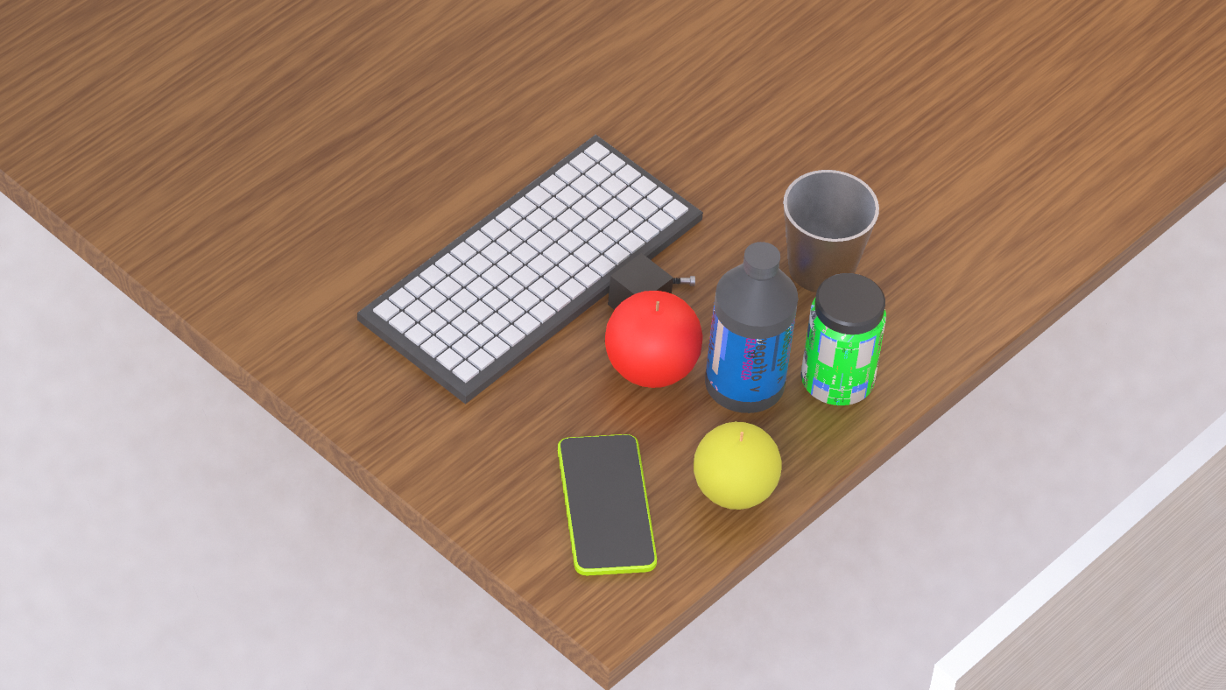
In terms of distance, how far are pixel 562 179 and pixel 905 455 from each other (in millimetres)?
779

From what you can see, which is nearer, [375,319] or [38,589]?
[375,319]

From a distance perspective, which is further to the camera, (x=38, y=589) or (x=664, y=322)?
(x=38, y=589)

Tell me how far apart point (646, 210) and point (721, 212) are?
0.235 ft

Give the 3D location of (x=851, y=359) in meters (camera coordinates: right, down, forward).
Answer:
(0.201, 0.012, 3.464)

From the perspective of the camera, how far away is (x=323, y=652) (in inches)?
160.69

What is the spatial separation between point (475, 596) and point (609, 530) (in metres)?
0.750

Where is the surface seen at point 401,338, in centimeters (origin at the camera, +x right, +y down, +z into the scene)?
(-18.1, -0.6, 351.7)

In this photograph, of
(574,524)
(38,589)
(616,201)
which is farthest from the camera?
(38,589)

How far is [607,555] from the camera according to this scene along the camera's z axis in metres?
3.389

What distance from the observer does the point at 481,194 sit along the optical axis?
3.647 metres

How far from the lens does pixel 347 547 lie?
164.04 inches

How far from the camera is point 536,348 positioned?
353.4cm

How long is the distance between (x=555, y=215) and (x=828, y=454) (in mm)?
338

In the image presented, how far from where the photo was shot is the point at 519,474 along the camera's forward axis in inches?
135.76

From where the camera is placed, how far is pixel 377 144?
3677 mm

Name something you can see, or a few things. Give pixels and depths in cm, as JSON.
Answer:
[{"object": "phone", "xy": [607, 504], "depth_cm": 342.3}, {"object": "jar", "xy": [843, 339], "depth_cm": 344.6}]

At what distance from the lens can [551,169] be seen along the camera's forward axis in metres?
3.653
